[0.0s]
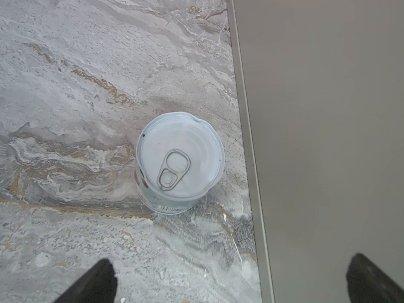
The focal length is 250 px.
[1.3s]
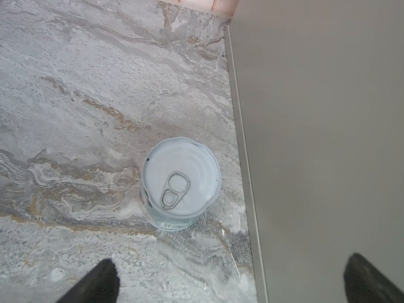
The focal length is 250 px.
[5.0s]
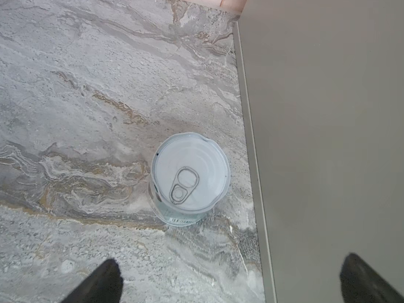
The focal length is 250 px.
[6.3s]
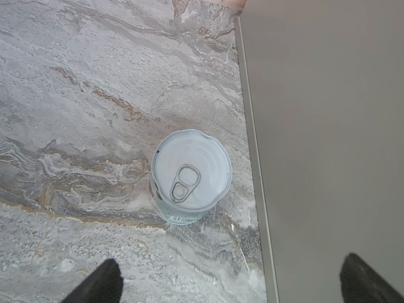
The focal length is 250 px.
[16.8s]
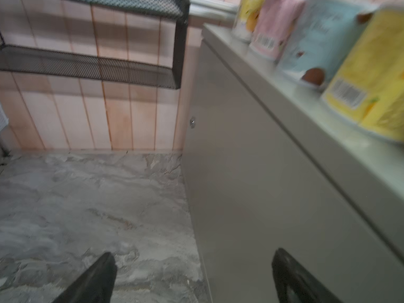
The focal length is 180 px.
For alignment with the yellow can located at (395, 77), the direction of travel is right.
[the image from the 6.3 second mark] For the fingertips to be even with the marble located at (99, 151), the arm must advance 17 cm.
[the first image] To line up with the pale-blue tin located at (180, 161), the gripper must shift left.
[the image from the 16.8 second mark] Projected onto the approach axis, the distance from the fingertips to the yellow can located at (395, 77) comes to 5 cm.
